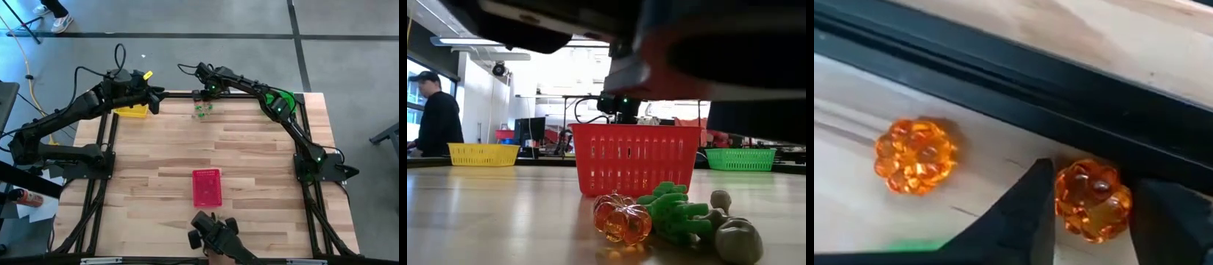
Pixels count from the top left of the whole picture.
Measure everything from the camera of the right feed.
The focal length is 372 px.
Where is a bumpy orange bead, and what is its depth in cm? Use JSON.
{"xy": [917, 154], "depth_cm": 10.9}
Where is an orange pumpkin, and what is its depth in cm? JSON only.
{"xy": [1093, 199], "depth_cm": 9.9}
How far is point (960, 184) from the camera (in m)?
0.11
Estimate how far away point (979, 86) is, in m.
0.10
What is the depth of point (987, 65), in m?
0.10
